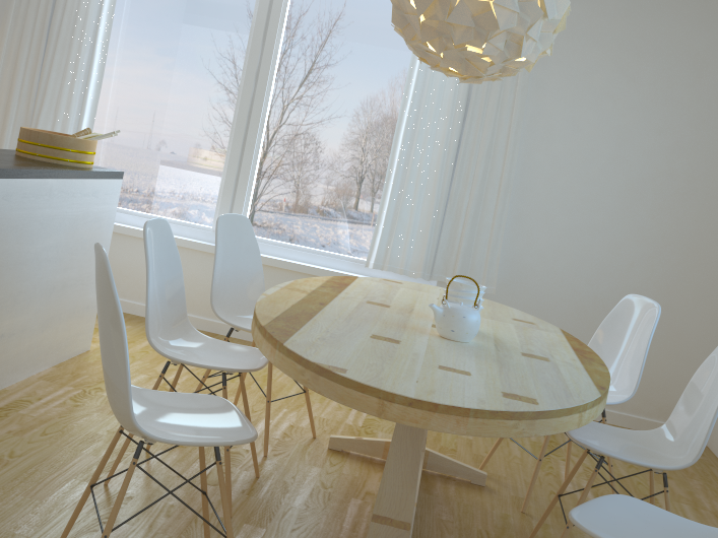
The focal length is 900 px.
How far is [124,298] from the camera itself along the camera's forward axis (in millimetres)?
5770

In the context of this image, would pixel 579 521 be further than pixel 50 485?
No

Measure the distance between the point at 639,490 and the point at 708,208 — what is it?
1843mm

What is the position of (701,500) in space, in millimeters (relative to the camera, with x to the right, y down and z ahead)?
(1576, 1058, 4346)

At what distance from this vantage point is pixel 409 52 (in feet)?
18.0

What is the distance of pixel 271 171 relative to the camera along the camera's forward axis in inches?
223

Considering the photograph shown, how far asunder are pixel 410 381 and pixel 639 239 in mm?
3442

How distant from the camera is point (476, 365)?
104 inches

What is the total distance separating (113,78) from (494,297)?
281 centimetres

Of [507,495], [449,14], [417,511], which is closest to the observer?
[449,14]

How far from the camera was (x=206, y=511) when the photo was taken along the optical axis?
2.75m

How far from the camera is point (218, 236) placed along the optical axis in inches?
153

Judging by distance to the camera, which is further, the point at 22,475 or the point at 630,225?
the point at 630,225

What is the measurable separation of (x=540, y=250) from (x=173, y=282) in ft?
8.95

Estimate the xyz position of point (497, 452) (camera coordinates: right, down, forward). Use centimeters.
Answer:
(66, 87, 444)

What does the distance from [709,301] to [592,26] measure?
1.75m

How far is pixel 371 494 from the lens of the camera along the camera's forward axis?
140 inches

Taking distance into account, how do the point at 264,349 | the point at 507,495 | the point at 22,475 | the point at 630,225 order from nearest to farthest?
1. the point at 264,349
2. the point at 22,475
3. the point at 507,495
4. the point at 630,225

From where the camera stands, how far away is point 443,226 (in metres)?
5.39

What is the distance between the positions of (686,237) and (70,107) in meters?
3.84

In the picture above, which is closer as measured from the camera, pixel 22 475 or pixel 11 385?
pixel 22 475

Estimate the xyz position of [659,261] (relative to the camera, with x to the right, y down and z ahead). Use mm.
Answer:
(1761, -50, 5355)

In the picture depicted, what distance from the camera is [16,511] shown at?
9.19 ft
